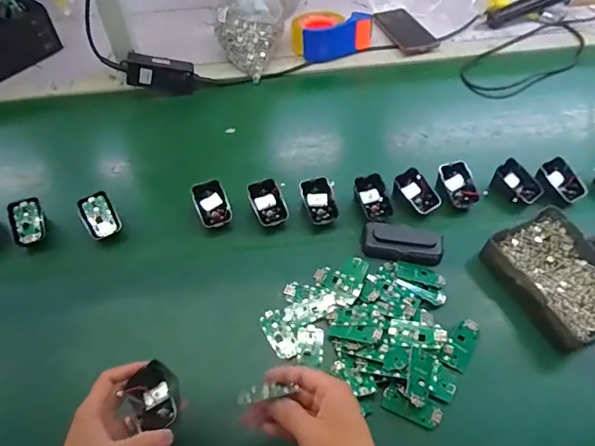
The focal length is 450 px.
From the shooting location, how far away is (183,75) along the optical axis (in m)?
0.808

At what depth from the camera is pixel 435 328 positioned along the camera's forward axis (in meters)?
0.539

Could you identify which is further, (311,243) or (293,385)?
(311,243)

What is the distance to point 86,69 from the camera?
957mm

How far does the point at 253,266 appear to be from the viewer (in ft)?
2.076

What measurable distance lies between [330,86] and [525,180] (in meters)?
0.395

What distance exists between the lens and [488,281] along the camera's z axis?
60.4 cm

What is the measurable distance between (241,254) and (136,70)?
15.35 inches

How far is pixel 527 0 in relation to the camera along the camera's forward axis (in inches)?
37.99

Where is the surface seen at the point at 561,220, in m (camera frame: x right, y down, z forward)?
(0.355, -0.004, 0.620)

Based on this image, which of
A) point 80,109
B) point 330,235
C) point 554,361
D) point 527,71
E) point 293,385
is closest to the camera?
point 293,385

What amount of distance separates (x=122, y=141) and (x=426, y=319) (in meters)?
0.616

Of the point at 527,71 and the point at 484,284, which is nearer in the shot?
the point at 484,284

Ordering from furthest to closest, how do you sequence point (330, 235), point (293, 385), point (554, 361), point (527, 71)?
1. point (527, 71)
2. point (330, 235)
3. point (554, 361)
4. point (293, 385)

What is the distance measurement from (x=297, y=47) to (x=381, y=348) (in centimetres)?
61.4

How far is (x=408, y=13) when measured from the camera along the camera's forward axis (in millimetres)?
981

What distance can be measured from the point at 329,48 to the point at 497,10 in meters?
0.381

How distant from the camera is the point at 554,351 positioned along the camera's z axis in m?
0.554

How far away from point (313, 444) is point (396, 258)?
0.286 m

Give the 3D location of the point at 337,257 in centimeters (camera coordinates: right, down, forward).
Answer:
(5.7, 4.9, 64.7)

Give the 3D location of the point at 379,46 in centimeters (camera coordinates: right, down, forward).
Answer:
(16.2, -34.9, 90.2)

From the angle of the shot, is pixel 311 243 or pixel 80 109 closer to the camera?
pixel 311 243

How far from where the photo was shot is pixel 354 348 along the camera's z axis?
1.751 ft
